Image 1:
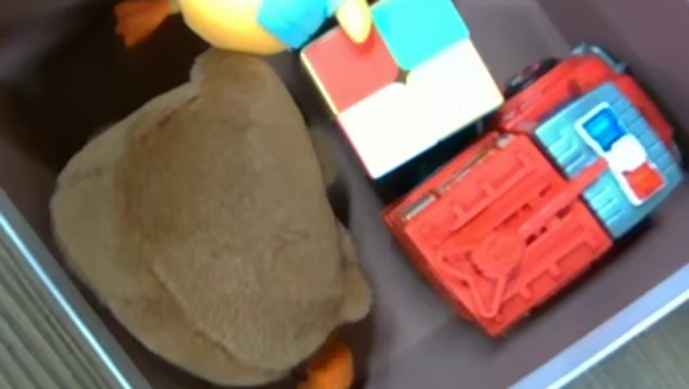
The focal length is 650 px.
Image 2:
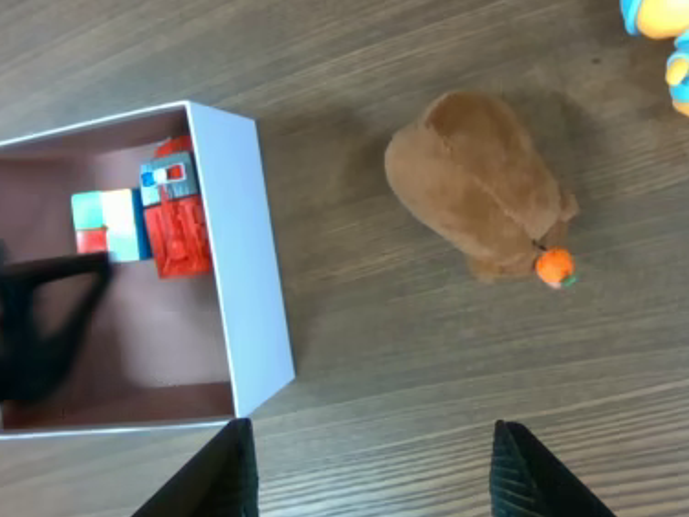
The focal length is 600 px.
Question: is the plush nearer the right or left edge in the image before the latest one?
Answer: left

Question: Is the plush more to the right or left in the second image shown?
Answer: right

